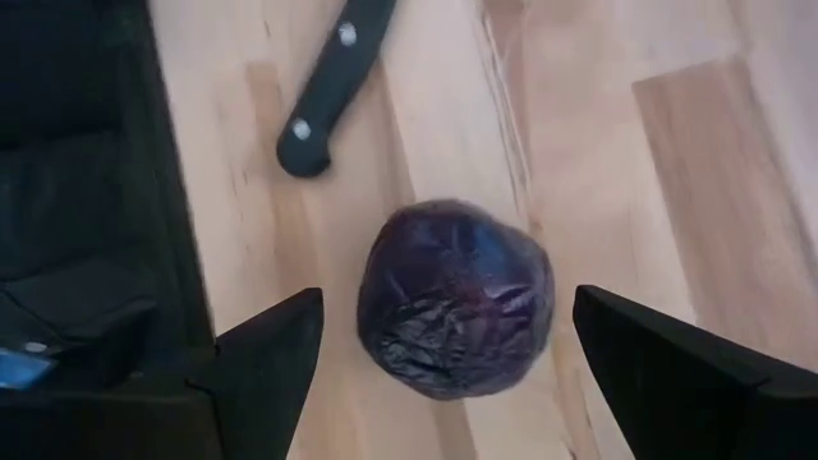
how far to strafe and how far to raise or lower to aim at the black-handled knife at (x=359, y=31)
Tell me briefly. -> That's 3.3cm left and 7.2cm up.
Give the along-axis distance from the fingertip plane to the black-handled knife at (x=359, y=31). Tell me briefly. -> Close to 7.8cm.
